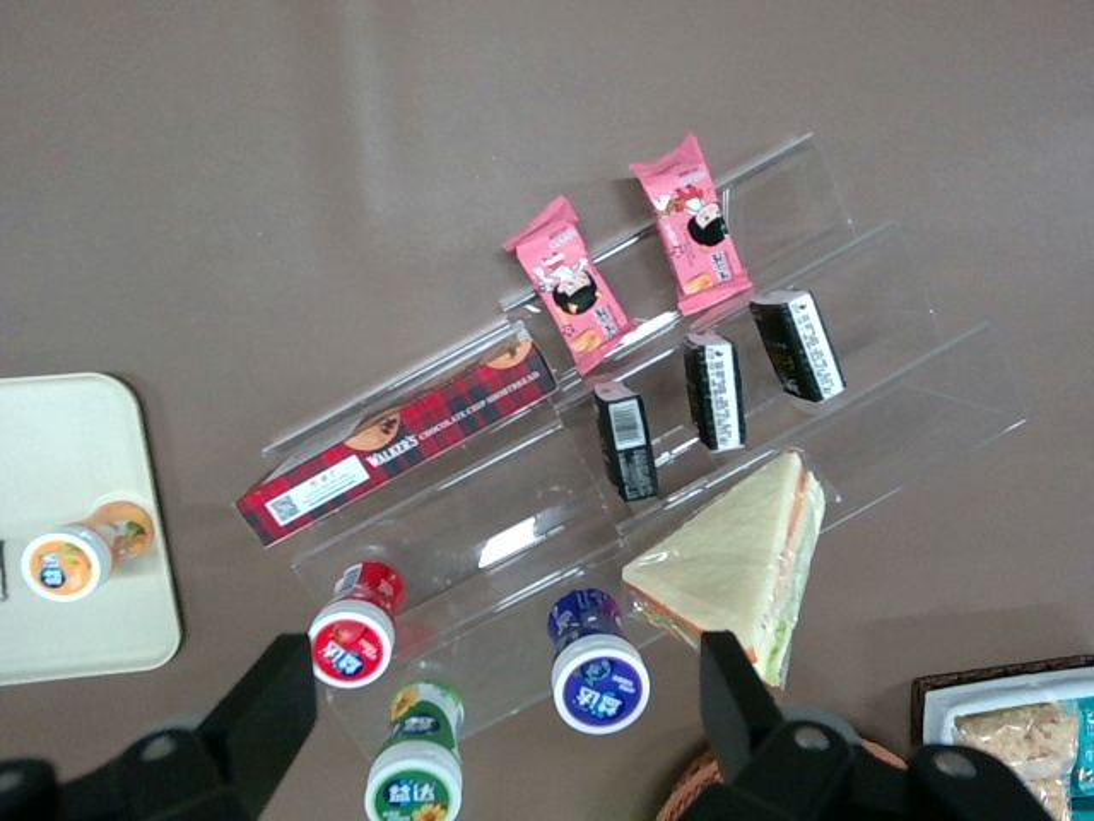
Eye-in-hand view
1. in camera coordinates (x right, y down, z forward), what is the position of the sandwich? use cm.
10.3, 9.3, 38.3
